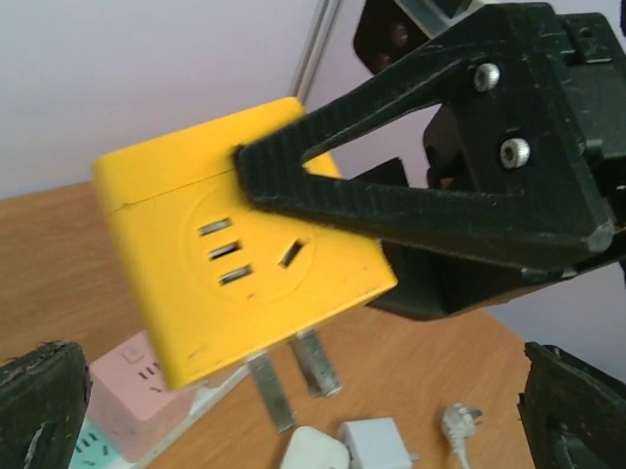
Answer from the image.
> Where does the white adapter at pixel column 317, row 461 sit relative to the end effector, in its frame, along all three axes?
1.2 cm to the right, 29.8 cm down, 18.9 cm forward
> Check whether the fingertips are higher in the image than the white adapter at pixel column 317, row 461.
yes
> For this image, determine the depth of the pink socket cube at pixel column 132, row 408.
30.8 cm
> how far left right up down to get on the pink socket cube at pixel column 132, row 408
11.4 cm to the left, 18.4 cm down
